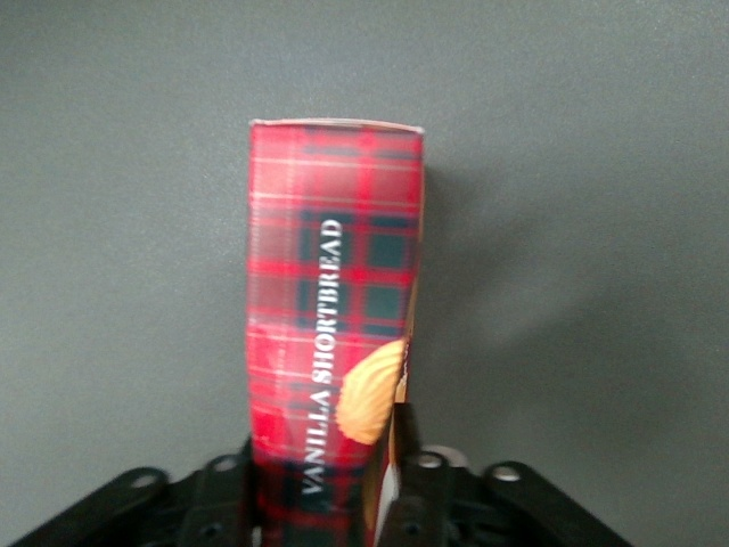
**Question:** At what distance from the camera does the red cookie box at 336,296 appear?
a) 0.202 m b) 0.103 m c) 0.144 m d) 0.283 m
**Answer:** b) 0.103 m

**Question:** At what distance from the camera does the spot at pixel 639,25 appear?
a) 0.344 m b) 0.179 m
**Answer:** b) 0.179 m

**Question:** At what distance from the camera does the spot at pixel 235,255 appear?
a) 0.103 m b) 0.213 m
**Answer:** b) 0.213 m

**Question:** At what distance from the camera does the spot at pixel 171,367 appear?
a) 0.226 m b) 0.457 m
**Answer:** a) 0.226 m

**Question:** At what distance from the camera does the spot at pixel 119,507 appear?
a) 0.097 m b) 0.182 m
**Answer:** a) 0.097 m

**Question:** At what distance from the camera does the spot at pixel 227,17 appear?
a) 0.041 m b) 0.196 m c) 0.090 m d) 0.019 m
**Answer:** b) 0.196 m

**Question:** Between the red cookie box at 336,296 and the spot at pixel 639,25, what's the distance?
a) 0.280 m b) 0.177 m
**Answer:** b) 0.177 m

**Question:** How far back from the lens is the spot at pixel 484,352?
a) 0.207 m b) 0.420 m
**Answer:** a) 0.207 m

